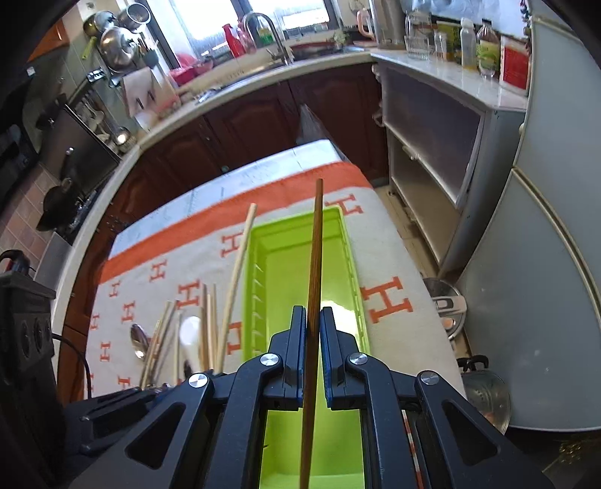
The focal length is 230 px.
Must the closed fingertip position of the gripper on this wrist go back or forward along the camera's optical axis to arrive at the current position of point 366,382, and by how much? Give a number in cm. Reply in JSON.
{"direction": "back", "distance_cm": 6.2}

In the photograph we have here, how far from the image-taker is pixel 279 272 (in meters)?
0.299

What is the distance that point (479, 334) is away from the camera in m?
0.575

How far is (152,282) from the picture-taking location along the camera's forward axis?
362mm

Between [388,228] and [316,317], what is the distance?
222 millimetres

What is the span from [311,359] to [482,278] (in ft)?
2.177

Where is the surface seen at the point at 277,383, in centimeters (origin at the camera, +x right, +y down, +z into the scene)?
(-1.1, 4.3, 7.0)

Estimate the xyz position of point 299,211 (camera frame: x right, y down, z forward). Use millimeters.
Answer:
(-17, -72, 350)

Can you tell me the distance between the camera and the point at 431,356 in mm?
198

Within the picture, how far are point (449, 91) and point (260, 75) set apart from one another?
75.8 centimetres

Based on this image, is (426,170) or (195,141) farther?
(195,141)

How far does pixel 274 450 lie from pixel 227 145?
107.0 cm

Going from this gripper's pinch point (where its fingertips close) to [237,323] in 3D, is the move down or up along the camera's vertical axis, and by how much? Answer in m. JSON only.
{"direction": "down", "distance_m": 0.046}

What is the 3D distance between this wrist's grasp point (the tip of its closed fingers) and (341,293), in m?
0.135

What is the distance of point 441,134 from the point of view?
0.508 meters

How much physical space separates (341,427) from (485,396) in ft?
1.542

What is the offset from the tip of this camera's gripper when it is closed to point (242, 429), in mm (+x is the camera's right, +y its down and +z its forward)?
(-19, 9, -83)

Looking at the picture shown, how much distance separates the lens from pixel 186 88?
0.983 m

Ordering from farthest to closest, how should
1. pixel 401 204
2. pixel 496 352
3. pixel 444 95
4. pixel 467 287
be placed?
pixel 401 204, pixel 467 287, pixel 496 352, pixel 444 95

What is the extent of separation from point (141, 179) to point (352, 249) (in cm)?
101.9

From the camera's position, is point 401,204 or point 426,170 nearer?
point 426,170

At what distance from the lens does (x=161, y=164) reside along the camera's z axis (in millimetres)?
880

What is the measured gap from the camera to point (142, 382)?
25.2 cm

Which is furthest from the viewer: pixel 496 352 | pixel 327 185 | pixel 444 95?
pixel 496 352

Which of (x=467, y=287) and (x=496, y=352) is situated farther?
(x=467, y=287)

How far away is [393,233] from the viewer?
0.966 feet

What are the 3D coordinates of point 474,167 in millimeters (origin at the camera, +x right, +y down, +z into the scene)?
(392, -218, 415)
